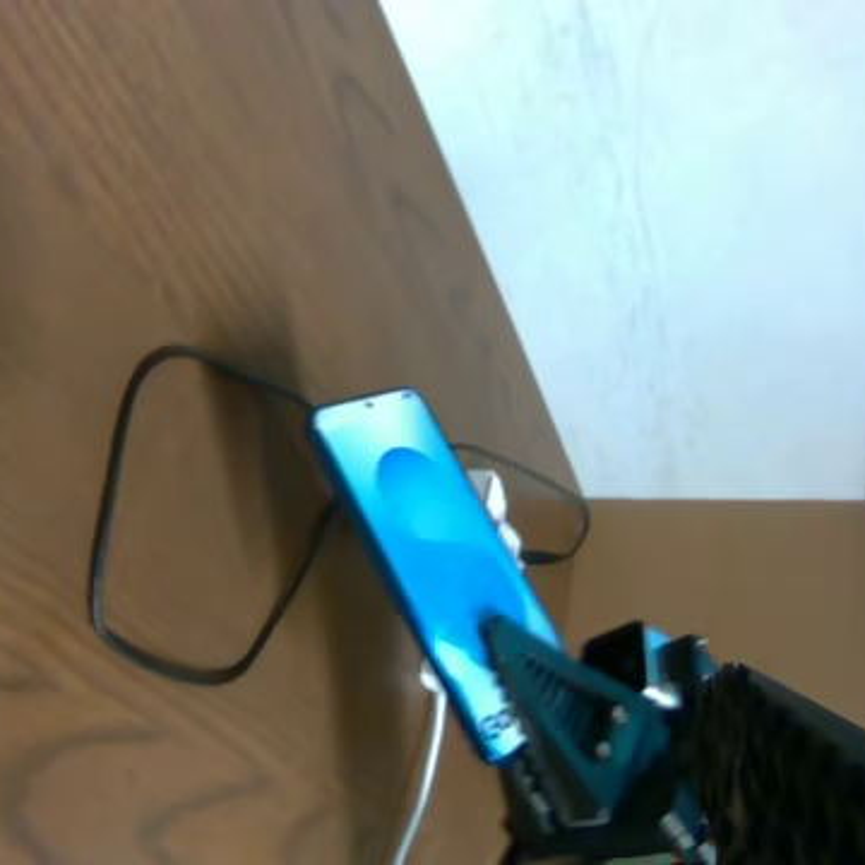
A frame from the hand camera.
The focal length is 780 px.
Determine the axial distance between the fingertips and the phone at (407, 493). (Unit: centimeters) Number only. 21.6
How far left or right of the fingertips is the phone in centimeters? right by 3.3
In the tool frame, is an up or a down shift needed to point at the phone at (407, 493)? down
